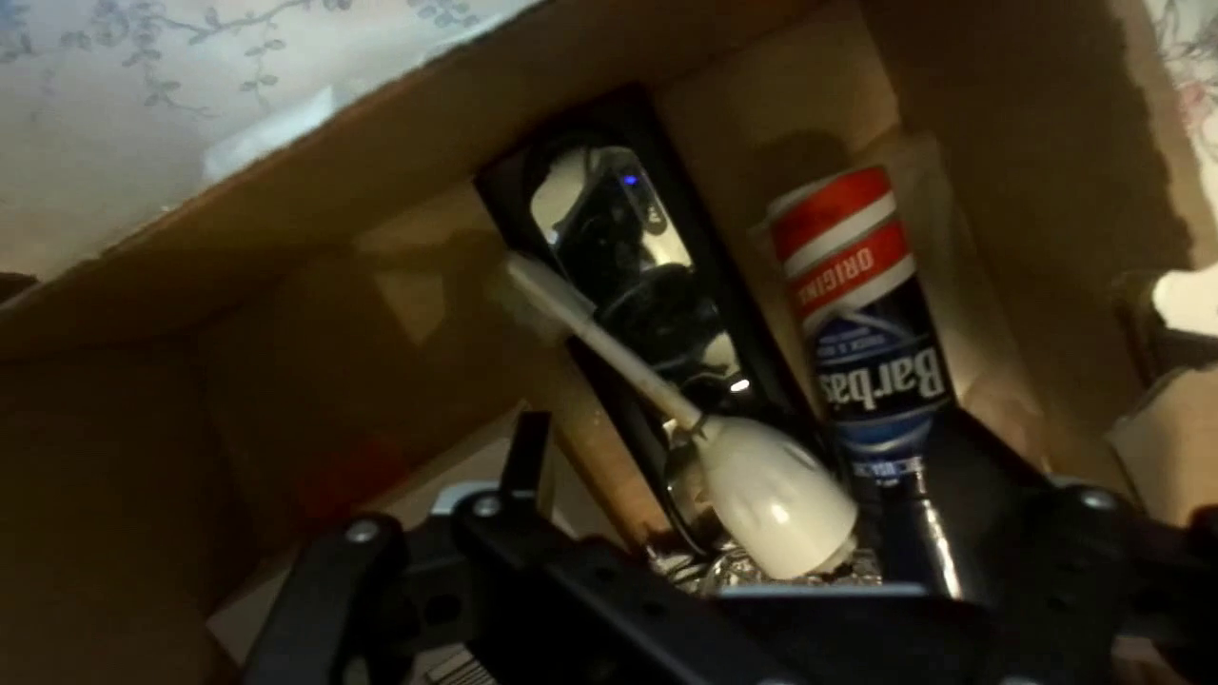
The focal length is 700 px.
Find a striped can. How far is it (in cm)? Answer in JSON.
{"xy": [873, 348], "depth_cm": 18.5}
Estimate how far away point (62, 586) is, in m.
0.166
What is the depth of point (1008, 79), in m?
0.158
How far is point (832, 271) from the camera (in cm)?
18.8
